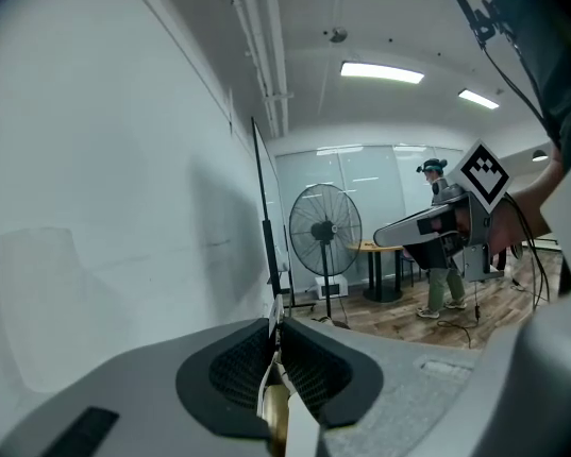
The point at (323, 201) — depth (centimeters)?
138.8 cm
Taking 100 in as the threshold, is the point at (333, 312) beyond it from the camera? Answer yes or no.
no
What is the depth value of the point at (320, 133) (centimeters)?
260.6 cm
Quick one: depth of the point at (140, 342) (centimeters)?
26.5 cm
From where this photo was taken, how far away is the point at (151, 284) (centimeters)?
36.4 cm
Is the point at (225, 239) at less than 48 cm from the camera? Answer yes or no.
no
